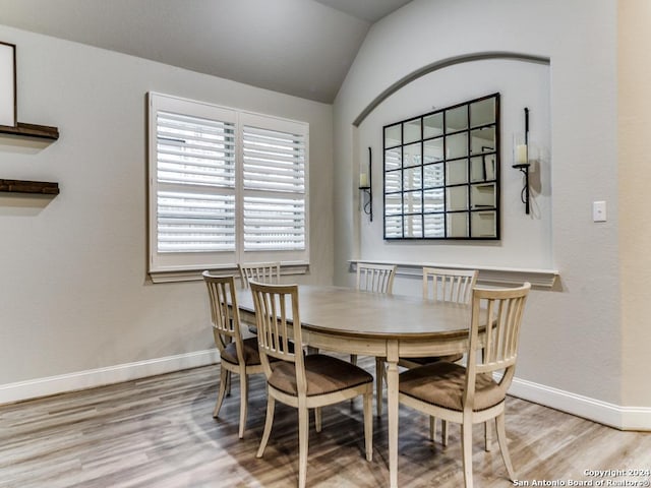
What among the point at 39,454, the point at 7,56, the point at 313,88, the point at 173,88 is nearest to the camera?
the point at 39,454

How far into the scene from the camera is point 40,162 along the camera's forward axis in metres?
2.91

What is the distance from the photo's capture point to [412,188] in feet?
12.2

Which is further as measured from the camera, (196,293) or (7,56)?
(196,293)

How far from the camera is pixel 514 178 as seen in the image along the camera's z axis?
2.96 m

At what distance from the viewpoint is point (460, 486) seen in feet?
6.04

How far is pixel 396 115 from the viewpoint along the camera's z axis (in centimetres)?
389

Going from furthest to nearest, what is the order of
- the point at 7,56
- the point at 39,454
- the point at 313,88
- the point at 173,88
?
1. the point at 313,88
2. the point at 173,88
3. the point at 7,56
4. the point at 39,454

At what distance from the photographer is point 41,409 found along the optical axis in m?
2.71

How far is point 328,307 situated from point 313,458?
0.79 m

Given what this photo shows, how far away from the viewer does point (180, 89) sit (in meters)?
3.52

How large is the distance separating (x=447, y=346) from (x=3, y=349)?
2.96 metres

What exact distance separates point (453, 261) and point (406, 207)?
2.31 ft

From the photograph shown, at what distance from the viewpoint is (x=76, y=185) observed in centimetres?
305

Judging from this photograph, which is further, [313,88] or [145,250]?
[313,88]

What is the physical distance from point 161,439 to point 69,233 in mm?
1714

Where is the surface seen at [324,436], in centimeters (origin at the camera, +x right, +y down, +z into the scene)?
(0, 112, 233)

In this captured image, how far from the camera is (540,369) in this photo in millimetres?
2783

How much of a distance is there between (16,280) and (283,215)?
2.27 m

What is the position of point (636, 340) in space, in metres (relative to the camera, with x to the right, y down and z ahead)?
(1.85, 0.57, 2.39)

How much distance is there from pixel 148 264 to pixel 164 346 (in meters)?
0.72

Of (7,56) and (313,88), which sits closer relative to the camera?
(7,56)

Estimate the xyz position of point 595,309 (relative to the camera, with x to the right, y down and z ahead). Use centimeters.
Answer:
(169, 41, 250)
